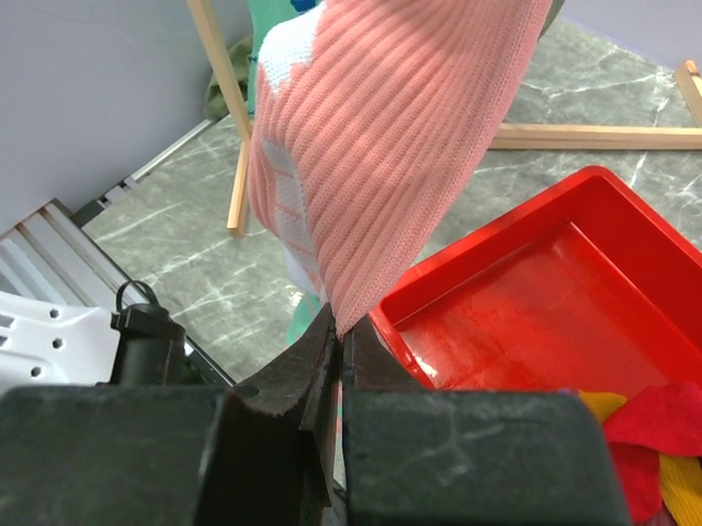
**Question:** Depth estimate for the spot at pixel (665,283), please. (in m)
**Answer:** 0.425

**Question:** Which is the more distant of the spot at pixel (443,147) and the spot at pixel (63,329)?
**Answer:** spot at pixel (63,329)

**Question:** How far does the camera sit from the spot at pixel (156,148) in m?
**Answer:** 0.582

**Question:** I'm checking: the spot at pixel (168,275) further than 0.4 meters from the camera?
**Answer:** yes

